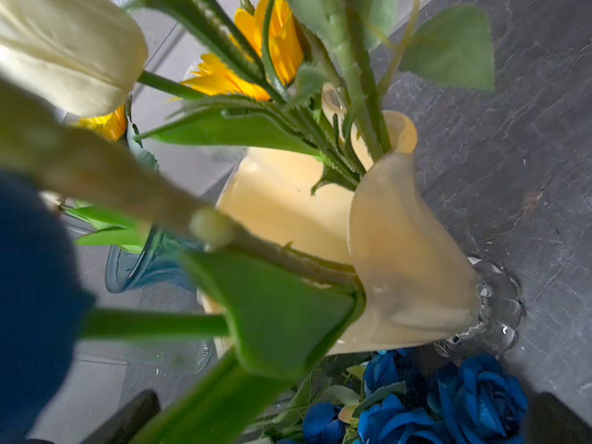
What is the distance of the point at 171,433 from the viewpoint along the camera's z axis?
3.37 inches

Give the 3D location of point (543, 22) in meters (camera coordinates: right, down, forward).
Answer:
(0.262, -0.197, 0.343)

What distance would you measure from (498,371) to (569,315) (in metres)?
0.068

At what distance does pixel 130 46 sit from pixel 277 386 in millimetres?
102

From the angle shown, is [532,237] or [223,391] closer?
[223,391]

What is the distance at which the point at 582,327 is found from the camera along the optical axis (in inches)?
9.83

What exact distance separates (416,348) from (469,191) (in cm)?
15.5

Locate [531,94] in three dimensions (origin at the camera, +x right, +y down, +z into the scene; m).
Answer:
(0.236, -0.119, 0.331)

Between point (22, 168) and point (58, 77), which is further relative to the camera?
point (58, 77)

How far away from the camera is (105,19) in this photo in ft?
0.371

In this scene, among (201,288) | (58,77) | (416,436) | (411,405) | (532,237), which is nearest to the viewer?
(201,288)

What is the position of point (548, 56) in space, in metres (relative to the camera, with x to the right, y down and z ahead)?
(0.255, -0.156, 0.328)

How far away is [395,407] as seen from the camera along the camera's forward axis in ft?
0.844

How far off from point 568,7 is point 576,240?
0.762 ft

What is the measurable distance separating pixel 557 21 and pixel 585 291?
10.24 inches

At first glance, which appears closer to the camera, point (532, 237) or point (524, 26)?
point (532, 237)

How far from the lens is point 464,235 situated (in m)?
0.346

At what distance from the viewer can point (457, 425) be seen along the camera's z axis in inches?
9.66

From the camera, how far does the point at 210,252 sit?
0.086 metres

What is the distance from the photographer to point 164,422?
8.8 cm

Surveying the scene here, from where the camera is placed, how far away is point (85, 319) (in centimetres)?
7.6

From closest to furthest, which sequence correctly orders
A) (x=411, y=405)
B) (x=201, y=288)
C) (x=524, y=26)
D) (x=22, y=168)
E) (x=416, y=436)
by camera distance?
(x=22, y=168), (x=201, y=288), (x=416, y=436), (x=411, y=405), (x=524, y=26)

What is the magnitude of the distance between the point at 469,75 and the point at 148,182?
0.124 metres
